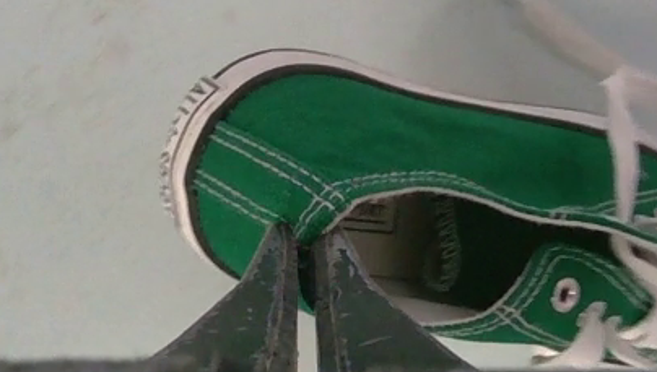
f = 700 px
### Give the depth of the surface at (103, 249) relative to the camera.
293 mm.

### farther from camera: the surface at (574, 155) or the surface at (348, 359)?
The surface at (574, 155) is further away.

### Along the viewing direction, how far away is the surface at (83, 166)?
That's 289 mm.

### How far does the surface at (210, 47) sit from the surface at (103, 249)?
Looks like 96 mm.

### How far does the camera sit from the surface at (70, 10)?
282 mm, roughly.

